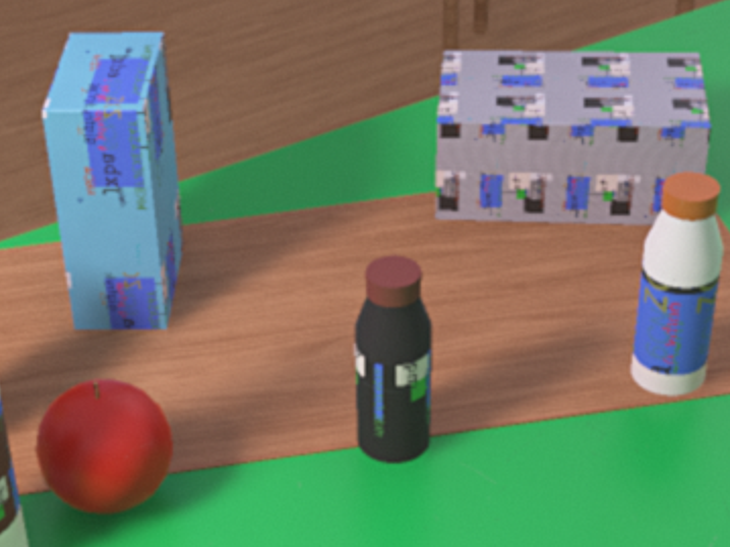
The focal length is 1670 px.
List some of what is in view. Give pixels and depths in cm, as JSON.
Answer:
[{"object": "box", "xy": [116, 179], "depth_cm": 99.4}]

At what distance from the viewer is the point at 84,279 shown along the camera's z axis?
40.82 inches

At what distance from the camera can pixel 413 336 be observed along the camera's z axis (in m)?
0.906

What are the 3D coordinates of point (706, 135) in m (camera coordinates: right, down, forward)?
(0.219, -0.088, 1.104)

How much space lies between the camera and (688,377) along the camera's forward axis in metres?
0.995

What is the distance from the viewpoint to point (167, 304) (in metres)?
1.062

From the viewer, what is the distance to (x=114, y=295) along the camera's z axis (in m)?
1.043

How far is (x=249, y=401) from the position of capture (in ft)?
3.279

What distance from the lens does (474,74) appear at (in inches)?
45.84

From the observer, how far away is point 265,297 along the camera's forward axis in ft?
3.563
